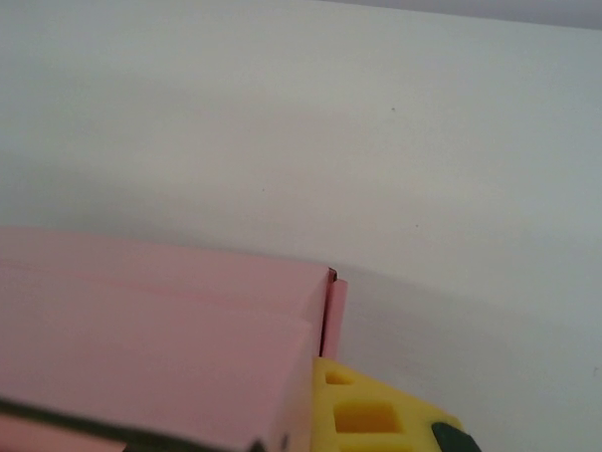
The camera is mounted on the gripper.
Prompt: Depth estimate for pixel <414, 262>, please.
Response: About 0.201 m.

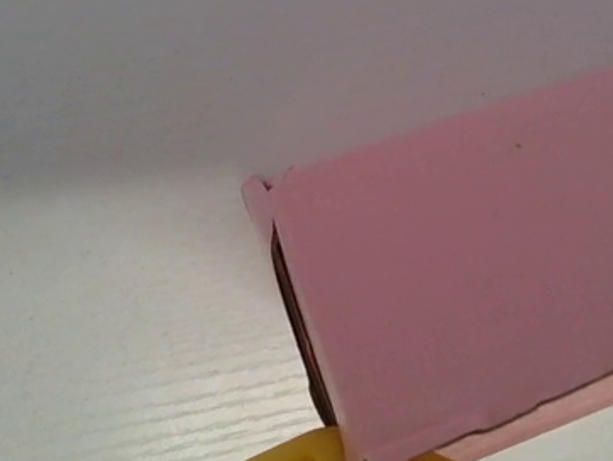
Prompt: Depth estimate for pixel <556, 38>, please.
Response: About 0.180 m.

